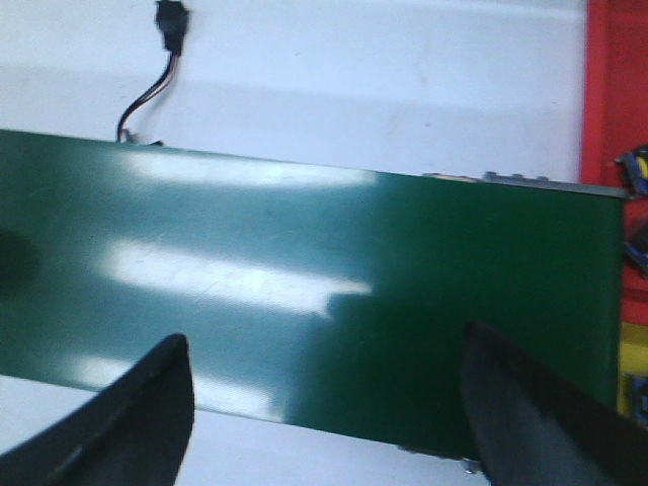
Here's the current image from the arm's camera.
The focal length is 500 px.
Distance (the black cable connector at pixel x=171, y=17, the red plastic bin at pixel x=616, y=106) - 32.5 cm
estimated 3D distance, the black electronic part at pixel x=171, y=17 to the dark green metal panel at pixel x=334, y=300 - 25.0 cm
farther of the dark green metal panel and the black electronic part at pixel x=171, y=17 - The black electronic part
